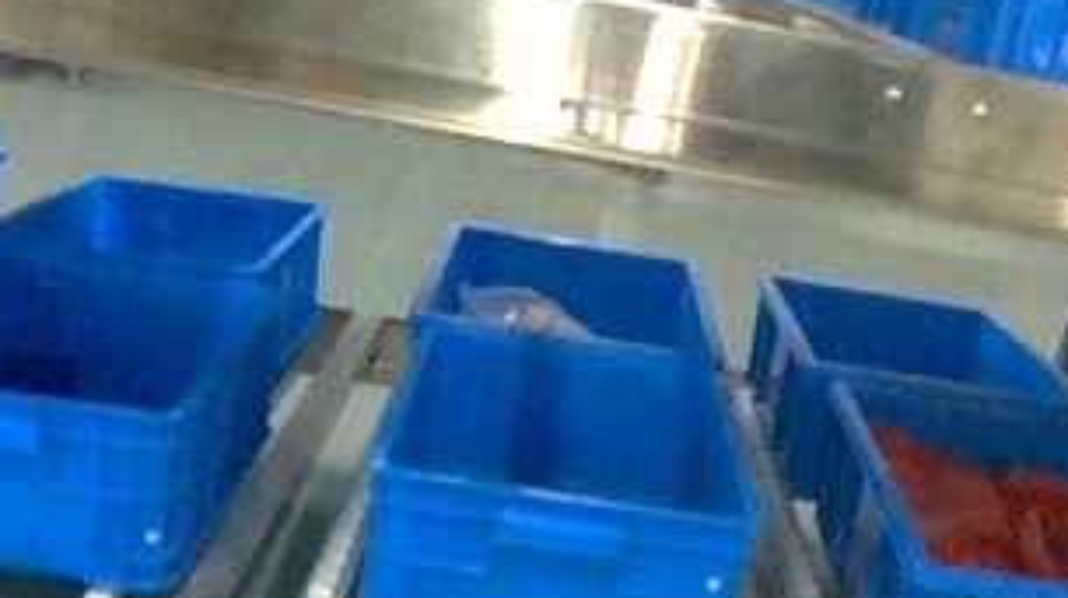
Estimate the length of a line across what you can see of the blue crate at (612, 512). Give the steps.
Actual size ~ 31.3 cm
Edge pixels: (373, 481), (751, 531)
Size in the image = sqrt((751 - 373)**2 + (531 - 481)**2) = 381 px
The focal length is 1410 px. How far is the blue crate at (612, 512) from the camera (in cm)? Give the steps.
Depth = focal length * actual size / size in the image = 1410 * 31.3 / 381 = 115.8 cm
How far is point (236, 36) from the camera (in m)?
0.874
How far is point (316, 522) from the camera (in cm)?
144.9
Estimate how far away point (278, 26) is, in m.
0.872
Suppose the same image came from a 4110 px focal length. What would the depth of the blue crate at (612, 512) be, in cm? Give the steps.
Depth = focal length * actual size / size in the image = 4110 * 31.3 / 381 = 337.6 cm
